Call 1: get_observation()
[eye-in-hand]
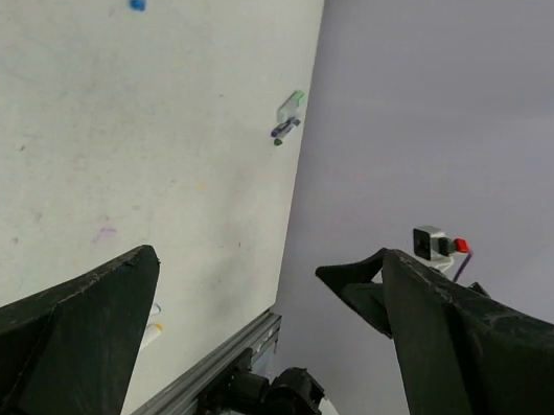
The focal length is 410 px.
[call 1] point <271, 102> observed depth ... 645 mm.
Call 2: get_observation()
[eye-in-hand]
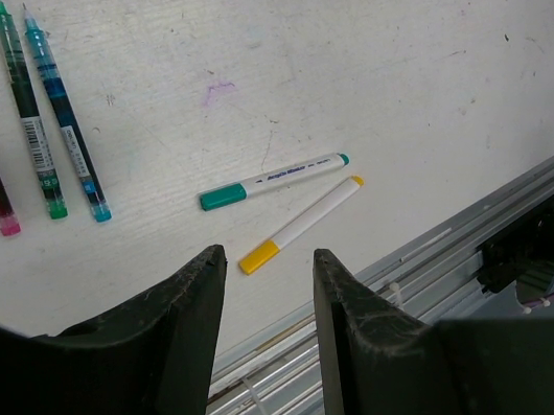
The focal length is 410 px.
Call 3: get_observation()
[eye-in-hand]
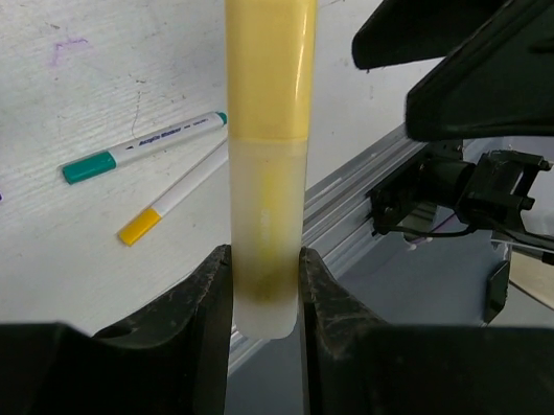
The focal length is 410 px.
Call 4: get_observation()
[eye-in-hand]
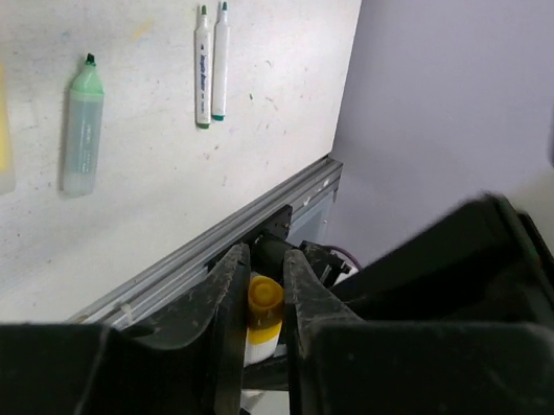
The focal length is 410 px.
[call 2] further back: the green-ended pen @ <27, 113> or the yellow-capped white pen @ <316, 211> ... The yellow-capped white pen.
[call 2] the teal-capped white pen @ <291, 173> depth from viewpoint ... 307 mm.
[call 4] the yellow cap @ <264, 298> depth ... 124 mm.
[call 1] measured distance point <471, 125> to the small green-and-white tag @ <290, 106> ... 381 mm.
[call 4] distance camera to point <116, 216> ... 367 mm.
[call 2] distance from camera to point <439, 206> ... 406 mm.
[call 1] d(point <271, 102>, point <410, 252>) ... 442 mm.
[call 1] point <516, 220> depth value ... 799 mm.
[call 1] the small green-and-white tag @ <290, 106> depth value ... 726 mm.
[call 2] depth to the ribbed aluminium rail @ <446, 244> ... 429 mm.
